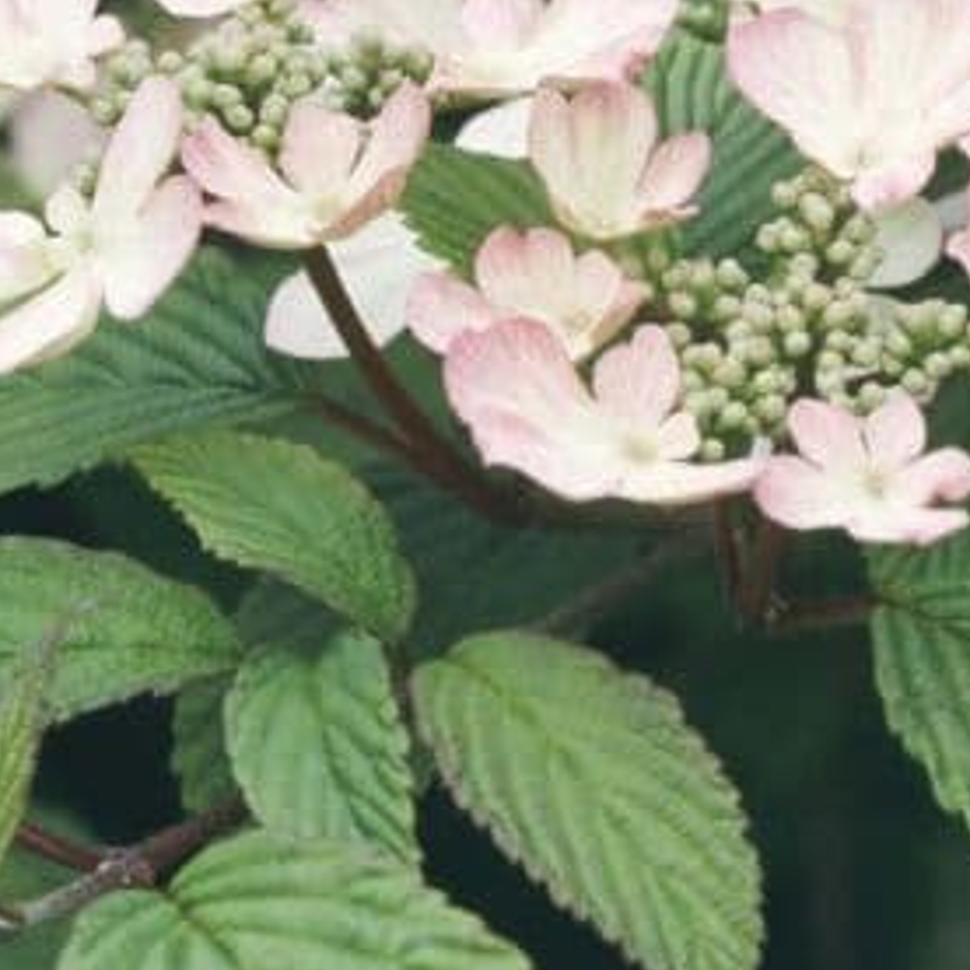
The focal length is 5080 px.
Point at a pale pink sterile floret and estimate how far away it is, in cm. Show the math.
Pixel: (495, 12)
Opposite edges: (316, 1), (663, 33)
Size in the image = √((663 - 316)² + (33 - 1)²) = 348 px
Real size ≈ 3.7 cm
Depth = focal length · real size / size in the image = 5080 · 3.7 / 348 = 54.0 cm
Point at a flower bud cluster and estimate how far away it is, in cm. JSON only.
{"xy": [807, 323], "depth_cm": 51.2}
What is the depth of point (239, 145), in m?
0.511
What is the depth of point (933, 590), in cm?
52.6
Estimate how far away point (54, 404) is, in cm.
54.7
